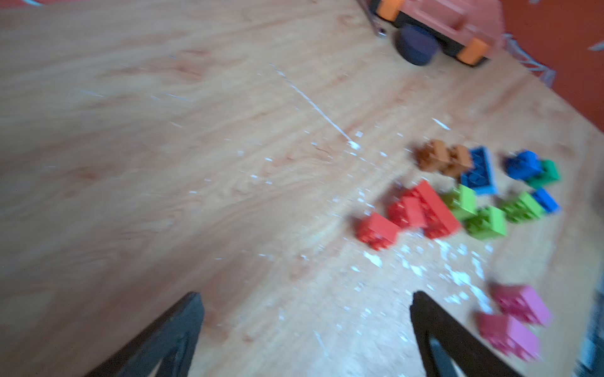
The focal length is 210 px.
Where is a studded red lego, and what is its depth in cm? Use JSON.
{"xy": [376, 231], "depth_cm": 21.5}
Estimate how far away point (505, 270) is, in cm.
26.5
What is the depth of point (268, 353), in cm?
18.0
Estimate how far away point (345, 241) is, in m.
0.23
